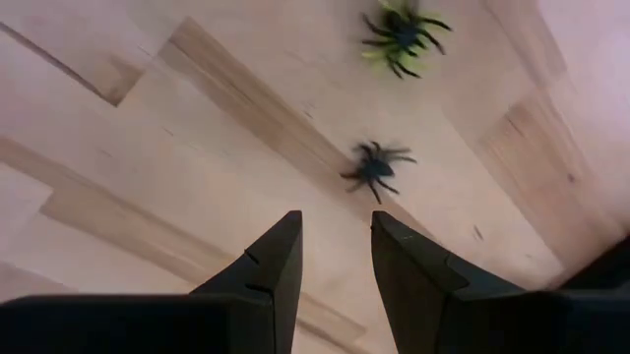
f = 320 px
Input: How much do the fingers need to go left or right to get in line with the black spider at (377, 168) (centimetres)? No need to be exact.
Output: Right by 2 centimetres
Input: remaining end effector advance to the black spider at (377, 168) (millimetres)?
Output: 45 millimetres
